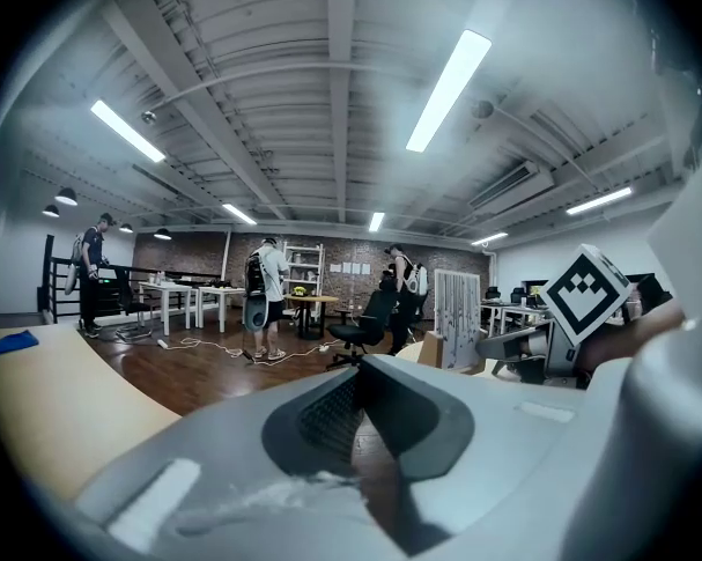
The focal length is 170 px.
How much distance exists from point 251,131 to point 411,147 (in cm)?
208.8

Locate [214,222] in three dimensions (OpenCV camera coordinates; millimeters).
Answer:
(-4104, -1666, 4327)

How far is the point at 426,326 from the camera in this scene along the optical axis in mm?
4278

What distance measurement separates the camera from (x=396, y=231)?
4.565 m

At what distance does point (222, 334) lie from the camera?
2502 millimetres

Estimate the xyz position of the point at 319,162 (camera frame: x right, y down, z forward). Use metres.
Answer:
(-0.521, -1.903, 2.459)

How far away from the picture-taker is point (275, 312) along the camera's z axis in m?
2.028

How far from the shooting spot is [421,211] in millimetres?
3298

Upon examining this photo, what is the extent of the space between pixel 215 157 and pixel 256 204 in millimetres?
1485

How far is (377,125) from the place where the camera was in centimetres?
162.3

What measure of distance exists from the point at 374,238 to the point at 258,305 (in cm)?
377.3

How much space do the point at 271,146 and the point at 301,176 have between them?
88.5 centimetres

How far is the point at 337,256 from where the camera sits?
485.4 cm

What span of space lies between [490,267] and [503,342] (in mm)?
6421

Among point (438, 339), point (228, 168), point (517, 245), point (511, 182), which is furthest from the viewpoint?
point (517, 245)

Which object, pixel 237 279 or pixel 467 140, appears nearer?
pixel 467 140

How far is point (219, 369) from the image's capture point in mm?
1530

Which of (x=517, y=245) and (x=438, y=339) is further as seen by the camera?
(x=517, y=245)

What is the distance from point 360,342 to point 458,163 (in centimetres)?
265.7

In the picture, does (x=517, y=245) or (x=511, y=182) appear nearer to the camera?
(x=511, y=182)

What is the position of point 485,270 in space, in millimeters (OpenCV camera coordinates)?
(4462, -291, 4936)

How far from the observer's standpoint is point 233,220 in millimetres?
4334

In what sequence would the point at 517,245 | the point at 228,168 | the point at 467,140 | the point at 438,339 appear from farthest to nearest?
the point at 517,245 > the point at 228,168 > the point at 467,140 > the point at 438,339
